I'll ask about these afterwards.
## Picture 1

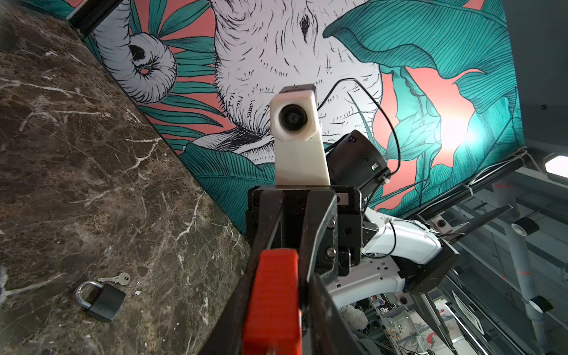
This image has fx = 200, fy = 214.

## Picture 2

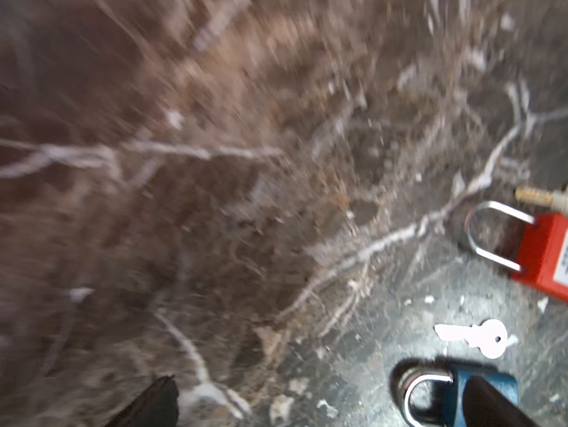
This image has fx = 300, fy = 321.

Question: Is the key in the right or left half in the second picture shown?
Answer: Right

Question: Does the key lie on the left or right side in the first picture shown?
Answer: Left

